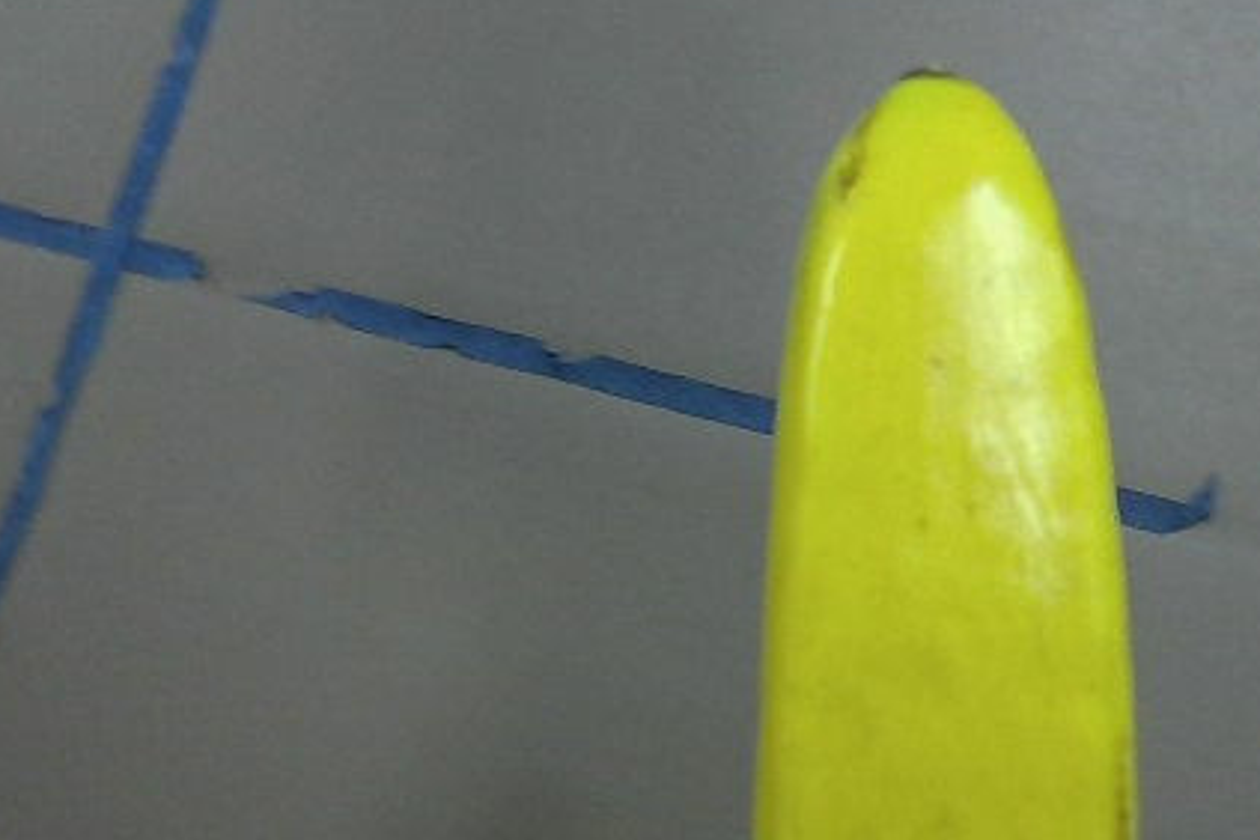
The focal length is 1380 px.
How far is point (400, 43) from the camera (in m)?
0.40
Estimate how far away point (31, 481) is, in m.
0.38
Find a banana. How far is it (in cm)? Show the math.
Position in the image: (948, 775)
Opposite edges: (764, 649), (1127, 649)
Span in pixels = 1127 - 764 = 363 px
True span: about 3.4 cm
Distance from the camera = focal length * true span / span in pixels = 1380 * 3.4 / 363 = 12.9 cm
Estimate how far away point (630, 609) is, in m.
0.37
